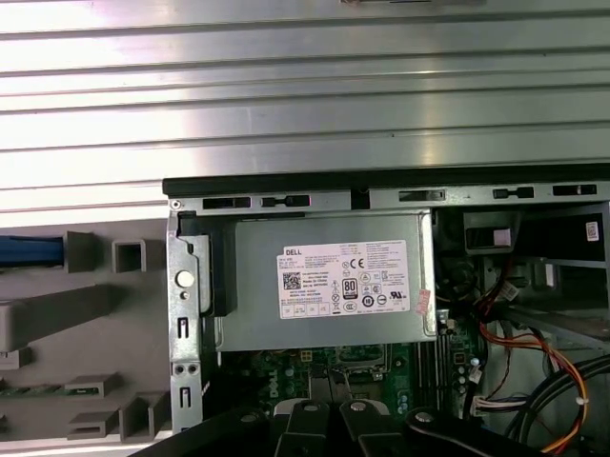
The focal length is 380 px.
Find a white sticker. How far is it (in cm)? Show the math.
Pixel: (350, 278)
Edges: (279, 283), (407, 276)
Size in the image = sqrt((407 - 279)^2 + (283 - 276)^2) = 128 px
True size ≈ 7.6 cm
Depth = focal length * true size / size in the image = 380 * 7.6 / 128 = 22.6 cm
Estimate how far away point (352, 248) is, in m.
0.22
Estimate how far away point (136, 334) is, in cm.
37.0
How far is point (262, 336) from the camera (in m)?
0.22
